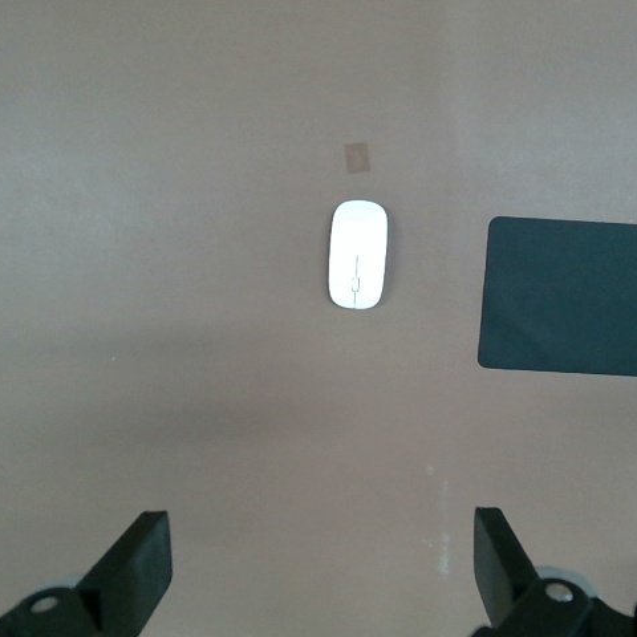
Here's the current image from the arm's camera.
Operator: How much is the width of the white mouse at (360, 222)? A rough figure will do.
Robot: 2 in
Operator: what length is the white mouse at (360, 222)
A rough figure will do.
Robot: 4 in
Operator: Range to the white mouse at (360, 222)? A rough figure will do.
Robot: 21 in
